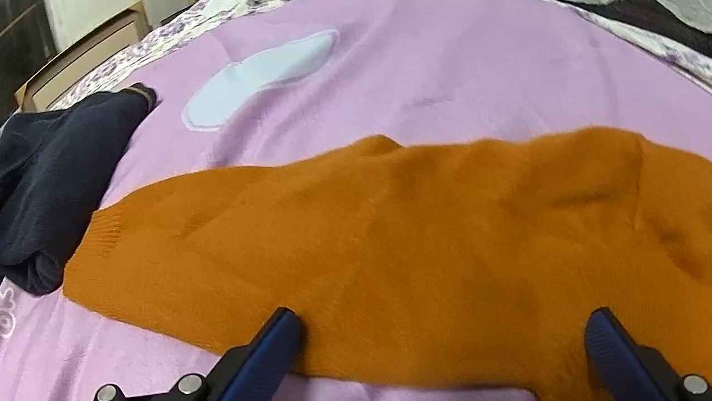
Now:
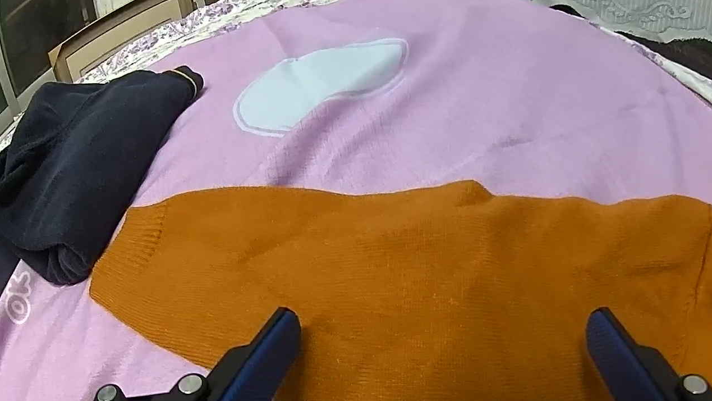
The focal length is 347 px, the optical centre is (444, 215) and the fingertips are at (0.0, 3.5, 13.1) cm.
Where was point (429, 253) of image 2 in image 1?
[333, 200]
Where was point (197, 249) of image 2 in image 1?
[148, 234]
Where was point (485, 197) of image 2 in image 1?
[391, 147]
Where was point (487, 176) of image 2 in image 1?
[400, 132]
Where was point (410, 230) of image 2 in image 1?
[318, 184]
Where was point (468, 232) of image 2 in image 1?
[370, 177]
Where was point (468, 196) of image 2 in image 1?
[373, 147]
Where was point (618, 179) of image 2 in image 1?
[542, 123]
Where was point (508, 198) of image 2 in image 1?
[416, 147]
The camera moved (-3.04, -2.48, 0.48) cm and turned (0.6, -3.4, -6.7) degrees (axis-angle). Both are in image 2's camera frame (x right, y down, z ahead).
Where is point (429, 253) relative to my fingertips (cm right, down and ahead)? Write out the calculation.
In image 1: (333, 200)
Lens distortion: small
Without the rotation = (333, 200) rotated by (-0.6, 3.4, 6.7) degrees = (358, 192)
Parallax in x = 358 - 429 = -71 px
Pixels from centre = 358 - 444 = -86 px
Depth = (focal length * move right - pixels from centre * move ahead) / parallax = (347 * (-3.04) - (-86) * 0.48) / (-71) = (-1054.88 - (-41.28)) / (-71) = -1013.6 / (-71) = 14.3 cm
Right of the camera = (x - centre x) * depth / focal length = (429 - 444) * 14.3 / 347 = -0.6 cm
Down from the camera = (y - centre y) * depth / focal length = (253 - 215) * 14.3 / 347 = 1.6 cm
From the fingertips = (right, down, depth) - fingertips = (-0.6, 1.6, 14.3) - (0.0, 3.5, 13.1) = (-0.6, -1.9, 1.2) cm
Between the fingers? no
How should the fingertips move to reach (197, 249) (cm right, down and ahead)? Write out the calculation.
In image 1: (148, 234)
Lens distortion: too large to triangulate
Depth ≈ 14.5 cm
Right of the camera ≈ -12.8 cm
Down from the camera ≈ 1.8 cm
From the fingertips = (right, down, depth) - fingertips = (-12.8, 1.8, 14.5) - (0.0, 3.5, 13.1) = (-12.8, -1.7, 1.4) cm
Between the fingers? no
